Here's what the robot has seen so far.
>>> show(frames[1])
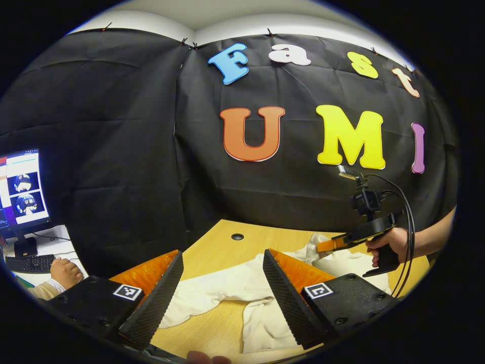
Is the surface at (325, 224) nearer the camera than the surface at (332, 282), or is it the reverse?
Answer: The surface at (332, 282) is closest.
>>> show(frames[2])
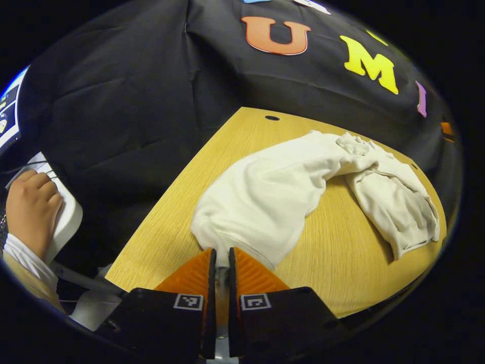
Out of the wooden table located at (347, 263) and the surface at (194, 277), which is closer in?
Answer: The surface at (194, 277) sits closer.
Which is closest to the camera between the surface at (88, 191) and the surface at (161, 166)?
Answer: The nearer one is the surface at (88, 191).
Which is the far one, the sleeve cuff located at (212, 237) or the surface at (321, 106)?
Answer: the surface at (321, 106)
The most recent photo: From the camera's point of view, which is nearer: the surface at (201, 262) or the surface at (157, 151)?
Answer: The surface at (201, 262), it seems.
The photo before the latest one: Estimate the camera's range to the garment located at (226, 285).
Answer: Approximately 13.0in.
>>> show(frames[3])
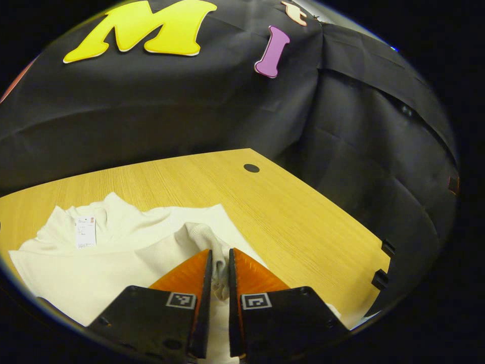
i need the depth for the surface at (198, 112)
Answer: Somewhere near 16.6in.
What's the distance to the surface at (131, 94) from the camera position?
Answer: About 10.5in from the camera.
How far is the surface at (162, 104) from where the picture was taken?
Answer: Close to 13.5in.
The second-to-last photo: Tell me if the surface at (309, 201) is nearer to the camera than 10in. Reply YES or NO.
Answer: YES
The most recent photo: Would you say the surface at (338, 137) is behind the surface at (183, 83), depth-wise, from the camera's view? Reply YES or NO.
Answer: YES
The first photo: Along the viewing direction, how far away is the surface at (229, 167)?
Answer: About 30.7in.
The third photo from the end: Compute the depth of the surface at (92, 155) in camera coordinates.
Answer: It's 18.8in away.
